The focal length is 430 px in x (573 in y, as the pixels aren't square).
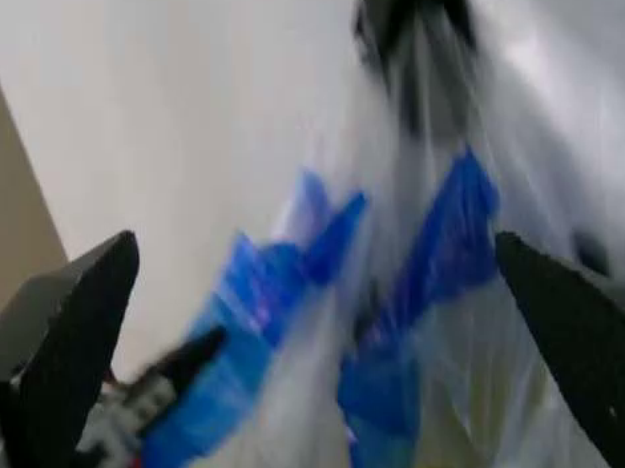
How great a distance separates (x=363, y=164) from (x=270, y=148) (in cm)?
15.3

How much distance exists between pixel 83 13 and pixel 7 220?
5.633 ft

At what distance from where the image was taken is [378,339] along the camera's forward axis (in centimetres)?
27.9

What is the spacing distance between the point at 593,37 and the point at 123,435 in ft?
0.879

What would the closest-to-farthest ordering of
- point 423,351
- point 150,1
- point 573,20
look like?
point 573,20 → point 423,351 → point 150,1

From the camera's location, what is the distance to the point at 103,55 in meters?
0.528

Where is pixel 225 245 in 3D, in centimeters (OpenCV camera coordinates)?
(-10.3, 1.0, 49.9)

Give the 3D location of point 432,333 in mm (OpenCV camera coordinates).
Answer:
(76, 48, 284)

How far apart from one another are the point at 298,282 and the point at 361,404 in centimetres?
7.5

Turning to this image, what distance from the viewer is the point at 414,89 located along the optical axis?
0.259m

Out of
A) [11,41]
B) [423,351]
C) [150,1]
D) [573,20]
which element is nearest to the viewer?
[573,20]

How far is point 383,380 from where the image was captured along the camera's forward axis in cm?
28.3

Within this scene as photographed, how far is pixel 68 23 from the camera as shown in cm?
54.1

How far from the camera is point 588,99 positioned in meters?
0.212

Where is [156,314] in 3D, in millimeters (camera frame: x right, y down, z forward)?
(-254, 98, 677)

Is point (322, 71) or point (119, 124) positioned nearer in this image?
point (322, 71)

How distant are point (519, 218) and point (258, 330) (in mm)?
156

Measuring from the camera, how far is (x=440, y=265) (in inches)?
10.63

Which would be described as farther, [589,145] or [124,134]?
[124,134]

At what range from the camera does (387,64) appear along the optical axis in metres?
0.255

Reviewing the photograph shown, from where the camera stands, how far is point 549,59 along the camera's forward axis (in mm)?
223

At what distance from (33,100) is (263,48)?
0.534 metres

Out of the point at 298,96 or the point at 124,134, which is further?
the point at 124,134
